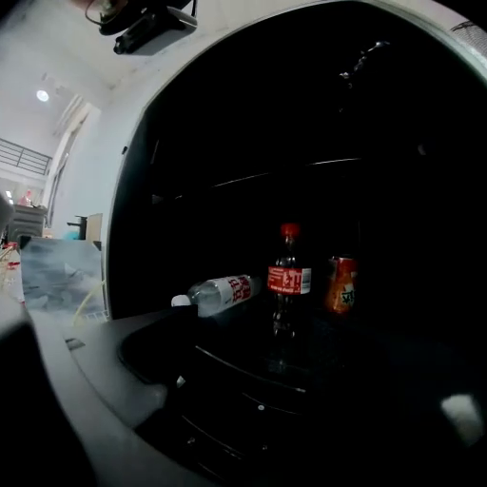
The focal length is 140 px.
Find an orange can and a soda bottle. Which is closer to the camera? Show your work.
Orange can: at (344, 267), depth ~ 22.2 cm
Soda bottle: at (287, 276), depth ~ 17.1 cm
Comparison: 17.1 < 22.2
Answer: soda bottle
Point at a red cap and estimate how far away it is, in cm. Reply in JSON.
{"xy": [287, 228], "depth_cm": 19.3}
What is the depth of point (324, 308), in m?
0.250
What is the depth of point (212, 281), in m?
0.256
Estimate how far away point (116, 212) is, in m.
0.148
